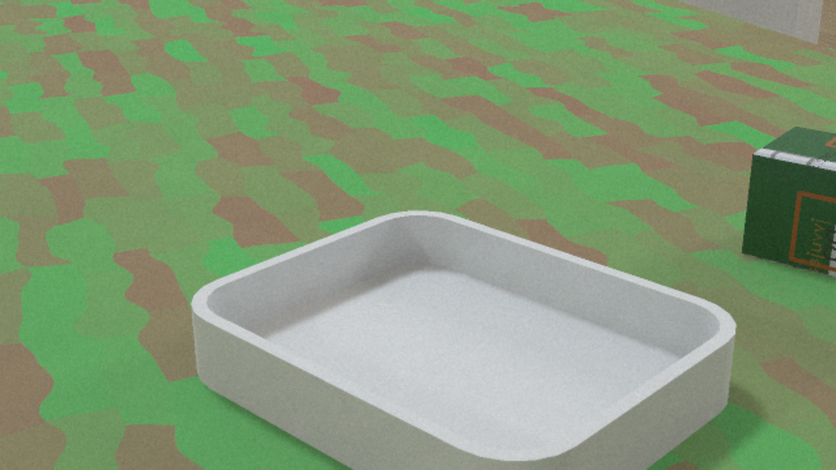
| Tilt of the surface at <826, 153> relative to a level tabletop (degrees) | 0 degrees |
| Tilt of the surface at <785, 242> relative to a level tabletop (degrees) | 90 degrees |
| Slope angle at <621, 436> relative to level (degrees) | 90 degrees |
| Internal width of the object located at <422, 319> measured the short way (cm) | 8.6 cm |
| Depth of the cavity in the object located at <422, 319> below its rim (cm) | 1.6 cm |
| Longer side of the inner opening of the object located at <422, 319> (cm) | 10.9 cm |
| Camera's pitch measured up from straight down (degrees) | 67 degrees |
